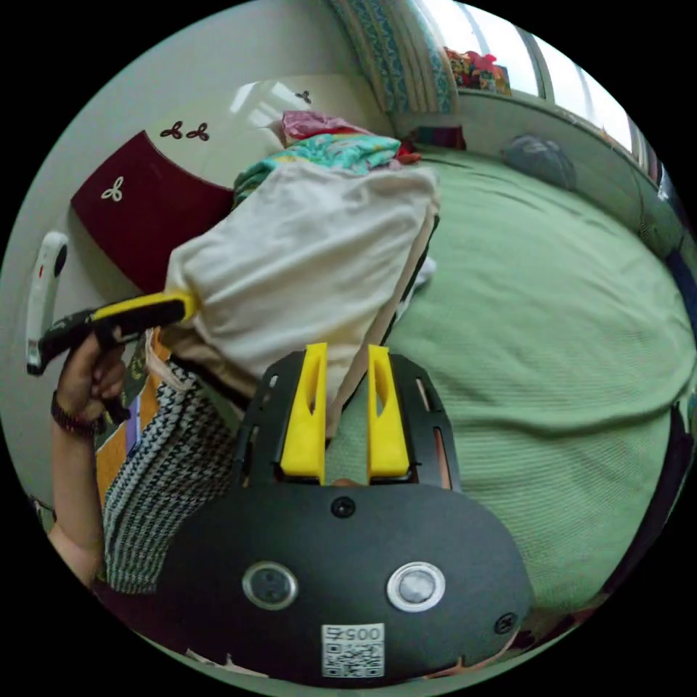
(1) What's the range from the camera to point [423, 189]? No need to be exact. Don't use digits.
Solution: twenty-one centimetres
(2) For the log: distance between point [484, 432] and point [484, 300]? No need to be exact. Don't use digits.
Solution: twenty centimetres
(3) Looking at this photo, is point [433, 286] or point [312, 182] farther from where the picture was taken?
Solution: point [433, 286]
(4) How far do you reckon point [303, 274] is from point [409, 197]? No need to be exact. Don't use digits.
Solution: eighteen centimetres
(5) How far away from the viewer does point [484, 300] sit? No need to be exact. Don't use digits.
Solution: twenty-eight centimetres
